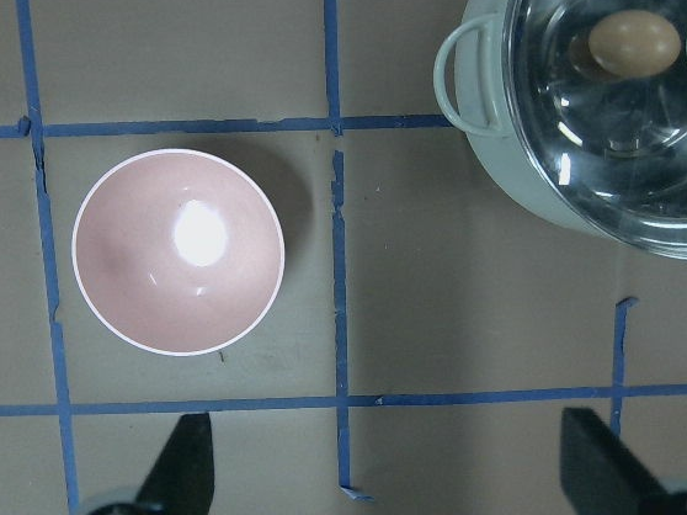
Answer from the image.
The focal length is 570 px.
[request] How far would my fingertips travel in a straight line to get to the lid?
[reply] 24 cm.
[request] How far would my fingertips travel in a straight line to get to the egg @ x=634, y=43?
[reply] 24 cm.
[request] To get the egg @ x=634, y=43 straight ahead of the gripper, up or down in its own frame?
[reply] Up.
